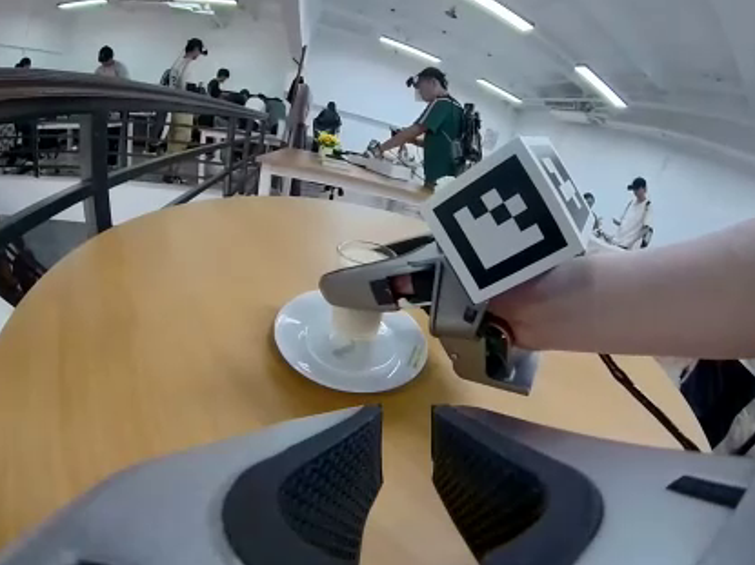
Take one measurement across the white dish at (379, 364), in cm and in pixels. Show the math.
Physical size ≈ 14.3 cm
Opposite edges: (275, 327), (422, 364)
Apparent size = sqrt((422 - 275)^2 + (364 - 327)^2) = 152 px
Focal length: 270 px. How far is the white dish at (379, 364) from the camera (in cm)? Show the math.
Distance from the camera = focal length * physical size / apparent size = 270 * 14.3 / 152 = 25.4 cm
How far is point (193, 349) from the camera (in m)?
0.195
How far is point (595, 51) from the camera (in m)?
3.139
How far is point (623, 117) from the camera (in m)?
3.928
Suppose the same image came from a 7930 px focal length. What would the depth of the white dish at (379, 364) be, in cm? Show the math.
Distance from the camera = focal length * physical size / apparent size = 7930 * 14.3 / 152 = 746.0 cm
